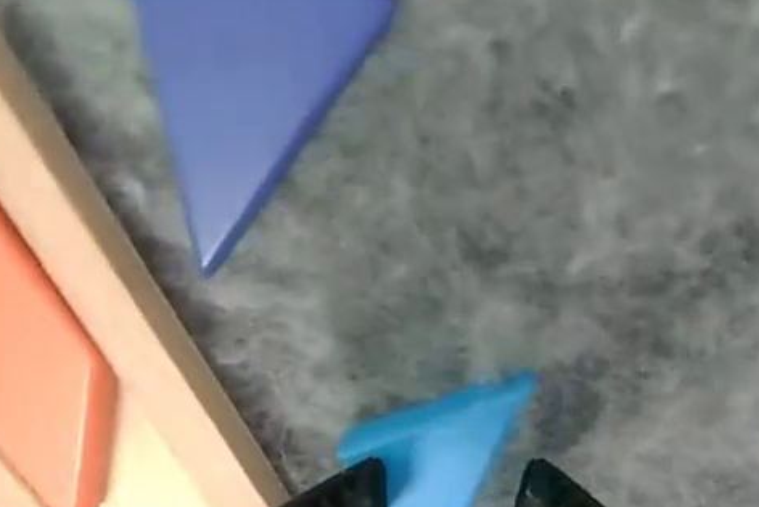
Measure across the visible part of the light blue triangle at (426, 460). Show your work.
True size ≈ 2.3 cm
Edges: (358, 425), (478, 487)
Size in the image = √((478 − 358)² + (487 − 425)²) = 135 px
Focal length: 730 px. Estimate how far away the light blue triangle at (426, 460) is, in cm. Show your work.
Distance = focal length × true size / size in the image = 730 × 2.3 / 135 = 12.4 cm
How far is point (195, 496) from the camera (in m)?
0.13
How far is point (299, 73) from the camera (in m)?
0.10
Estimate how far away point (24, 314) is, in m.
0.12
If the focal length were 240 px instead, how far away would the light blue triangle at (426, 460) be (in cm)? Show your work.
Distance = focal length × true size / size in the image = 240 × 2.3 / 135 = 4.1 cm
